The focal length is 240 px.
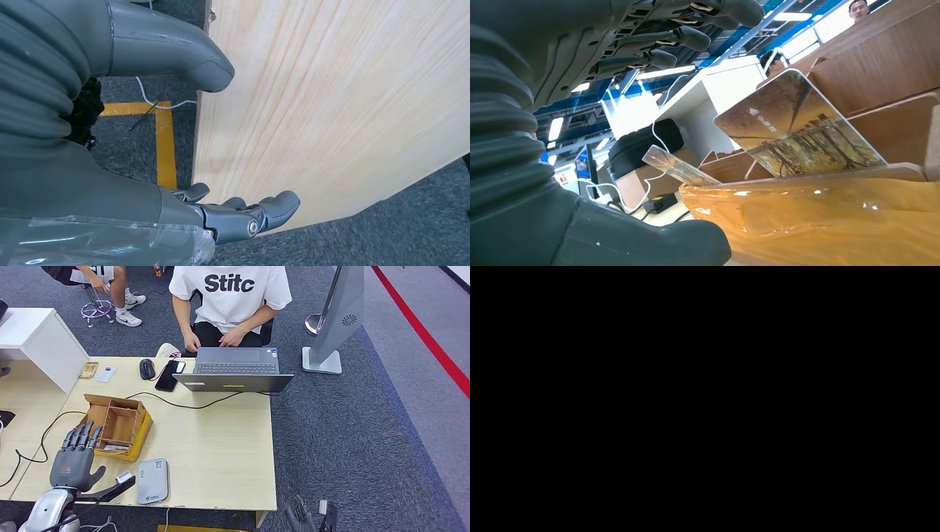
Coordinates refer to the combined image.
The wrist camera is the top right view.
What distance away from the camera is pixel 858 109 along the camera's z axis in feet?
0.615
